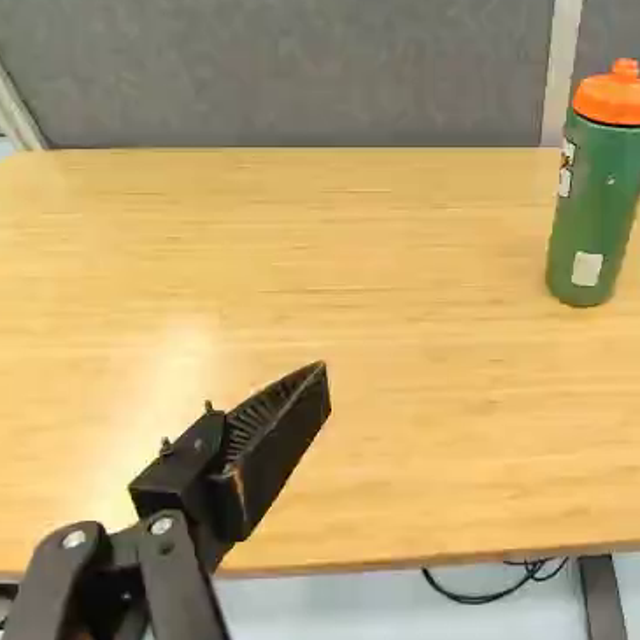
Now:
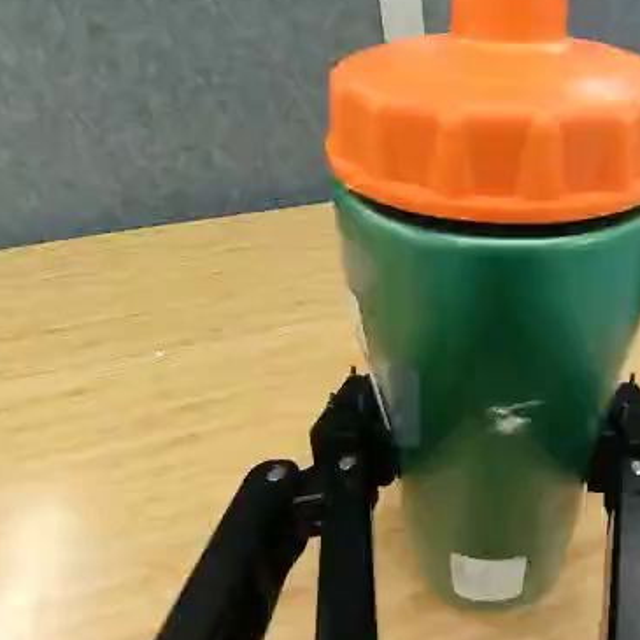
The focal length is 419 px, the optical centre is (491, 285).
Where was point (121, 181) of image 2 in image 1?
[374, 117]
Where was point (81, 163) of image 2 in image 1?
[356, 103]
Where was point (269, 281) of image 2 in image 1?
[464, 186]
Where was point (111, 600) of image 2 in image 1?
[424, 289]
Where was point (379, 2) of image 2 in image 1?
[552, 20]
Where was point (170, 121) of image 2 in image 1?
[411, 84]
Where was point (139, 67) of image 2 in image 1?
[405, 49]
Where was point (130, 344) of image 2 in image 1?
[399, 203]
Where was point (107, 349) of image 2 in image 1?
[388, 204]
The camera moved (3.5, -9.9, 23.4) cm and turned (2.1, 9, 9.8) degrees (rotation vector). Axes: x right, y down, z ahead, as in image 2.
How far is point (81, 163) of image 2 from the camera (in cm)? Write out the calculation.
In image 1: (356, 103)
Lens distortion: too large to triangulate
Depth by eye ≈ 39.2 cm
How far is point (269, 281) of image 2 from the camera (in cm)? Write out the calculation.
In image 1: (464, 186)
Lens distortion: small
With the camera's turn undone = (464, 186) rotated by (-2.1, -9, -9.8) degrees = (382, 212)
Parallax in x = 382 - 269 = 113 px
Pixels from centre = 382 - 491 = -109 px
Depth = (focal length × move right - pixels from centre × move ahead) / parallax = (419 × 3.5 - (-109) × 23.4) / 113 = (1466.5 - (-2550.6)) / 113 = 4017.1 / 113 = 35.5 cm
